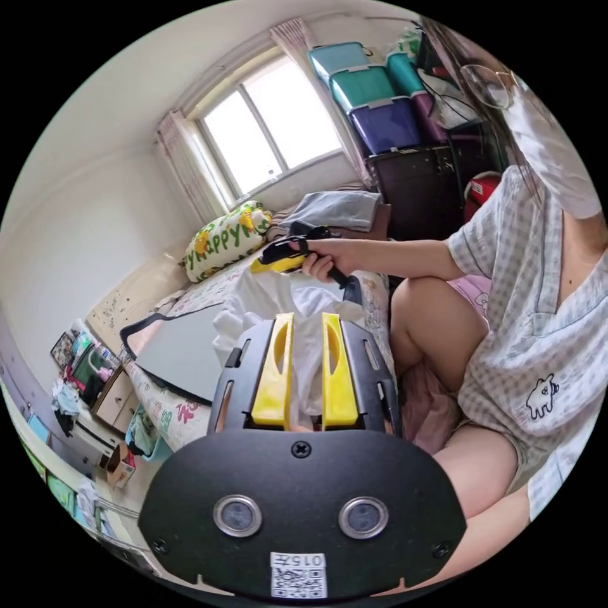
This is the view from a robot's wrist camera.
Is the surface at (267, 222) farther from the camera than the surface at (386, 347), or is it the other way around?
Looks like the surface at (267, 222).
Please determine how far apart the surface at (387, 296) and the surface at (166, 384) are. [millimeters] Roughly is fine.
My estimate is 902 millimeters.
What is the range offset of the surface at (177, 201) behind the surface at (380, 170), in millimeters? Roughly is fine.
by 1113 millimeters
